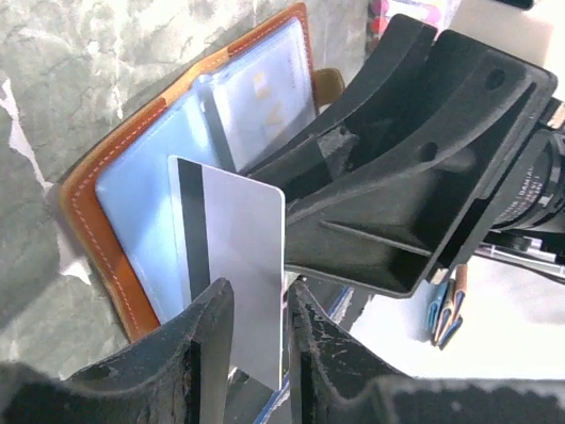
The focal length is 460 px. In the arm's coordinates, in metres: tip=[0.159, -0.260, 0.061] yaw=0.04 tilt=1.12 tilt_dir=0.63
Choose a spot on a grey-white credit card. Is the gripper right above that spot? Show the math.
Grey-white credit card: pixel (227, 207)
Going straight down, the gripper lands at: (143, 252)
Error right in the picture ≈ 0.013 m
Error up in the picture ≈ 0.020 m
Picture right, in the arm's axes = (cos(yaw), sin(yaw)) = (cos(0.04), sin(0.04)) = (0.999, 0.040)
Picture up, in the arm's axes = (-sin(yaw), cos(yaw)) = (-0.040, 0.999)
Move = error right * picture right + error up * picture up = 0.013 * (0.999, 0.040) + 0.020 * (-0.040, 0.999) = (0.012, 0.021) m
Goal = tip + move = (0.159, -0.260) + (0.012, 0.021) = (0.171, -0.239) m
Length of the move = sqrt(0.012^2 + 0.021^2) = 0.024 m
Lined up (within 0.02 m)? 0.024 >= 0.02, so no
